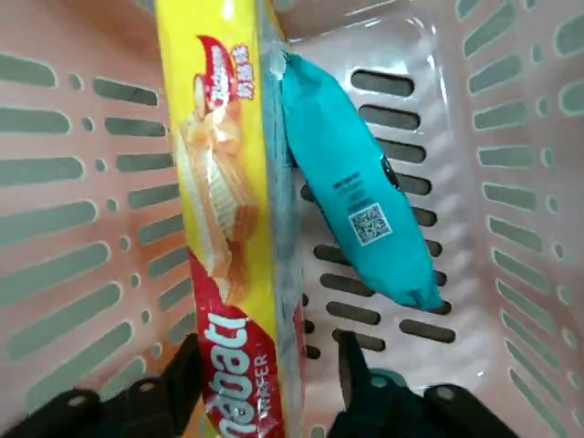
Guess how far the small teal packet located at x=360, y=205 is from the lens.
Roughly 155 mm

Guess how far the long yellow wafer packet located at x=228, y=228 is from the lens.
Roughly 114 mm

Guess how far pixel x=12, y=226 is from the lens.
Roughly 103 mm

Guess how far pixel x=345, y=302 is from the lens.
Roughly 215 mm

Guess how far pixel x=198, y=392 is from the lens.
Roughly 137 mm

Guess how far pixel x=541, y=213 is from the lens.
Roughly 131 mm

